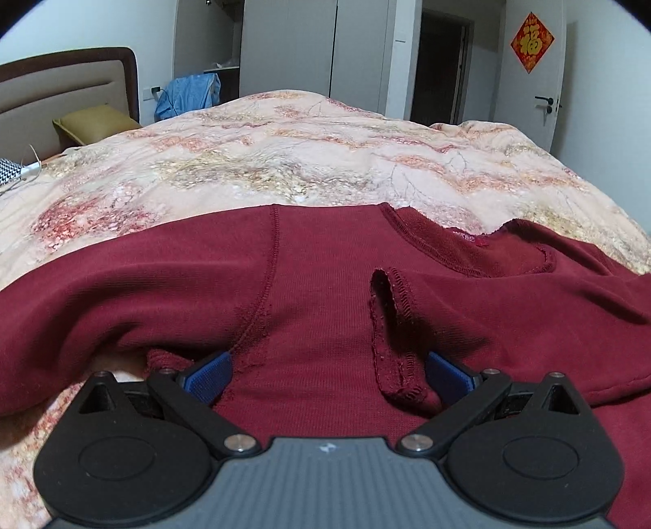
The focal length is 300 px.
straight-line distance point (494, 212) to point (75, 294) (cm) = 40
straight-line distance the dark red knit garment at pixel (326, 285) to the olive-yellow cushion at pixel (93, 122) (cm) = 153
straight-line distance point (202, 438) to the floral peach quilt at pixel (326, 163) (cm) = 42
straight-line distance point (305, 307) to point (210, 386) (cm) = 6
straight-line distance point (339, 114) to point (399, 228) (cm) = 109
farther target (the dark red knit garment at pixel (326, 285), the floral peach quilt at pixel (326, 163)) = floral peach quilt
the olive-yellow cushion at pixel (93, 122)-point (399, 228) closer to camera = point (399, 228)
